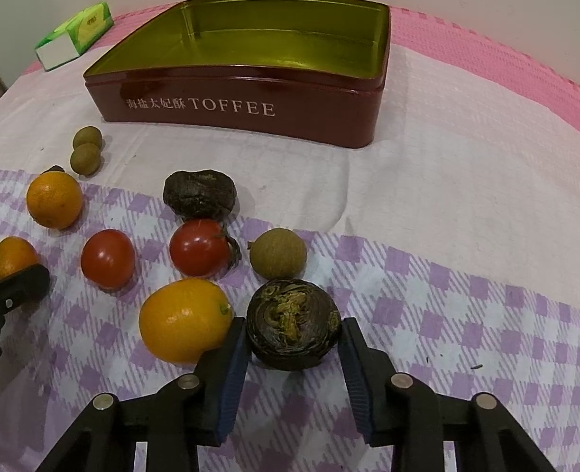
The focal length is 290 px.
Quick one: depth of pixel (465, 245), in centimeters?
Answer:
The camera is 13.2 cm from pixel (465, 245).
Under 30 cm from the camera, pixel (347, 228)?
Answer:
yes
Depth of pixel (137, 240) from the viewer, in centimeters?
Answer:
14.0 cm, roughly.
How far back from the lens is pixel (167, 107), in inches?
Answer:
It's about 6.3 in away.
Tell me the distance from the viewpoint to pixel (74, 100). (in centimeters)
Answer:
I'd say 22.7 cm.
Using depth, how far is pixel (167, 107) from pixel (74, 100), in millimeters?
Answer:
About 184 mm apart.
